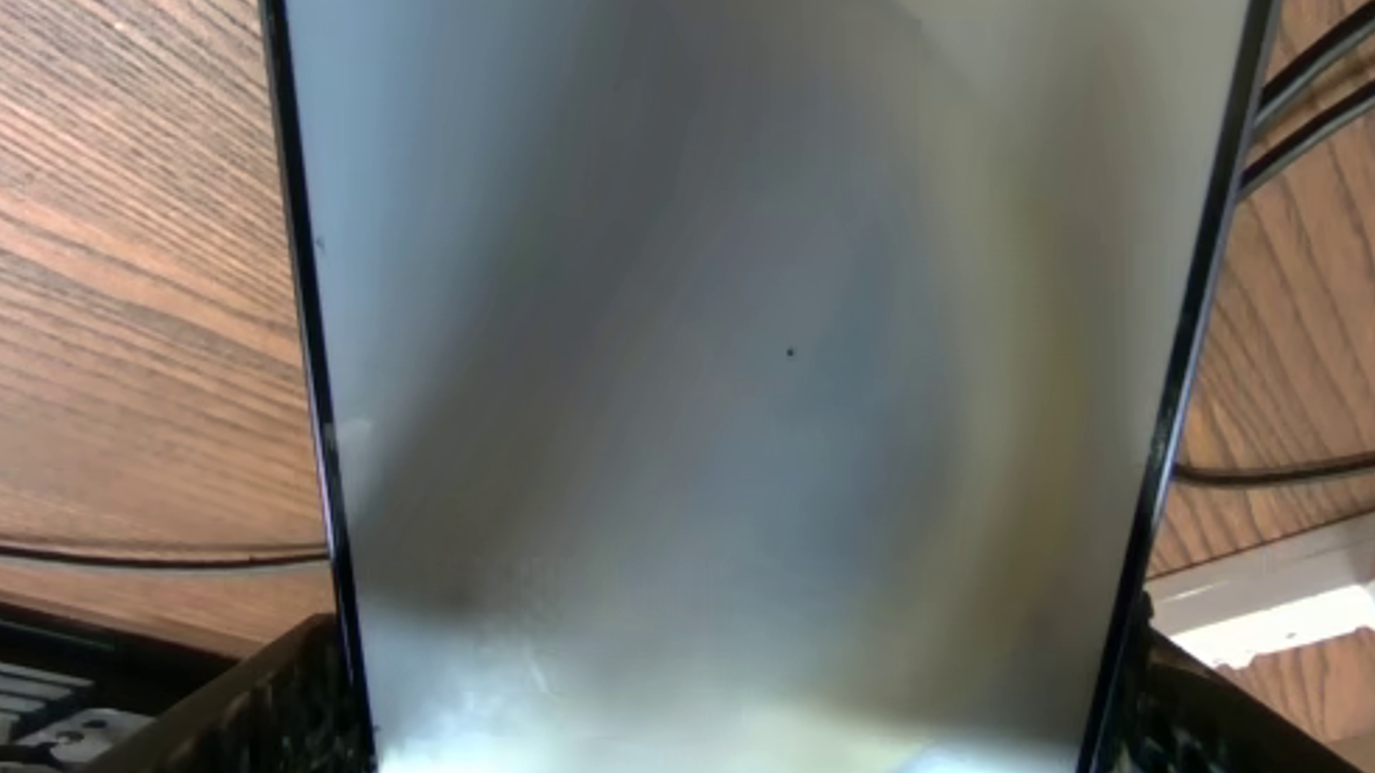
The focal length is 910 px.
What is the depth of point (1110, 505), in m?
0.08
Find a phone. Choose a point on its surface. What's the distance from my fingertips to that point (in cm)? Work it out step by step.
Where the fingertips would meet: pixel (735, 668), depth ≈ 9.5 cm
Phone: pixel (763, 116), depth ≈ 6.9 cm
Forward = object depth − fingertip depth = 6.9 − 9.5 = -2.6 cm
Right of the fingertips ≈ 0.2 cm
Down from the fingertips ≈ -5.1 cm
Straight-line distance = √(forward² + right² + down²) = √((-2.6)² + 0.2² + (-5.1)²) = 5.7 cm
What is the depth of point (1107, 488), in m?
0.08
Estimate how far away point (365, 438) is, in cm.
7.8
